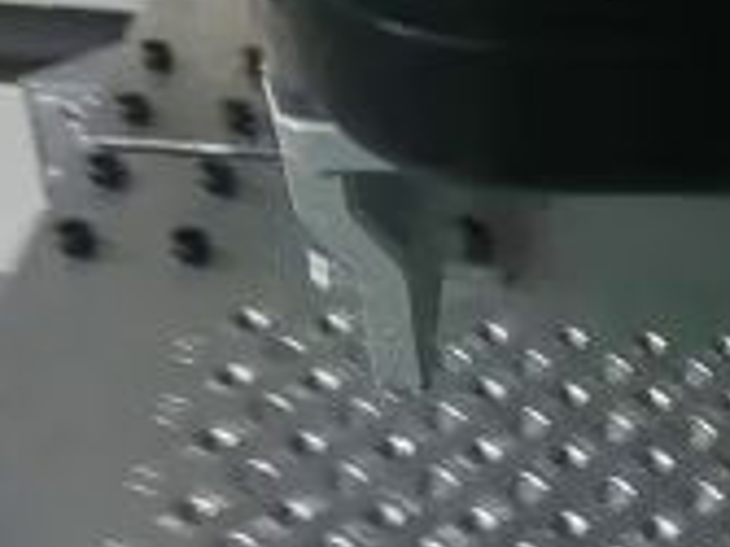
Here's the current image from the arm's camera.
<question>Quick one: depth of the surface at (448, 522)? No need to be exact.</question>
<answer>29 centimetres.</answer>
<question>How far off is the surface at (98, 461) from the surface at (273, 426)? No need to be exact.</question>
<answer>4 centimetres.</answer>
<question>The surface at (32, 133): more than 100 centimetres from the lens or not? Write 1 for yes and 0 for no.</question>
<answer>0</answer>
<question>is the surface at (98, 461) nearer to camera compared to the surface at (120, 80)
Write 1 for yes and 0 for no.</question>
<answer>1</answer>
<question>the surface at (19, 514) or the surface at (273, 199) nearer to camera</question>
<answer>The surface at (19, 514).</answer>
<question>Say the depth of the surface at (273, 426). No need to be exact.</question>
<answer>31 centimetres.</answer>
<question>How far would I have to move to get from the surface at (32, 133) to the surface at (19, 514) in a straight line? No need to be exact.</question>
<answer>18 centimetres.</answer>
